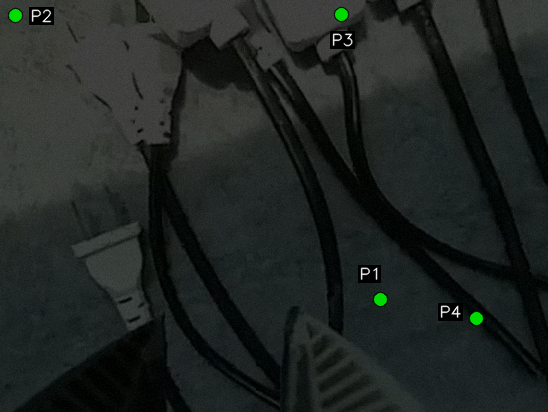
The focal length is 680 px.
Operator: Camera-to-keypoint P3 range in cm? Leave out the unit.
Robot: 22.0
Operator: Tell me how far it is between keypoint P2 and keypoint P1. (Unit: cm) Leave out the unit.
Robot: 16.1
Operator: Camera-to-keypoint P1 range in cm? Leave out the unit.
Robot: 23.5
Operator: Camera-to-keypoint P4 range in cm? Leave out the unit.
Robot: 23.4
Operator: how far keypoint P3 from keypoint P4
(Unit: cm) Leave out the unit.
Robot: 10.8
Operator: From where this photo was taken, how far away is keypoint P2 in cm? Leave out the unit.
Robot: 24.0
